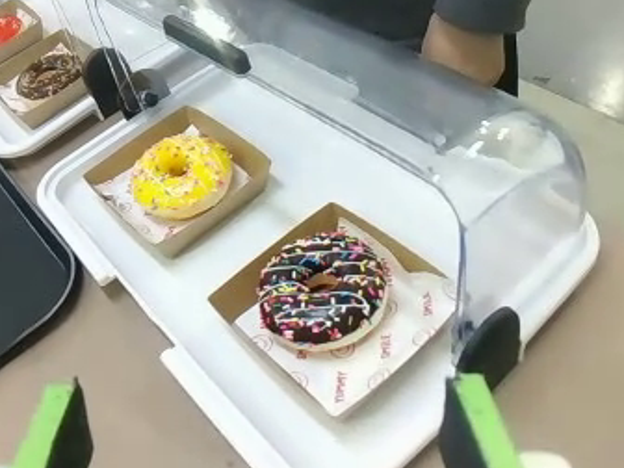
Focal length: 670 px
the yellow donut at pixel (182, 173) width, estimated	3.6in
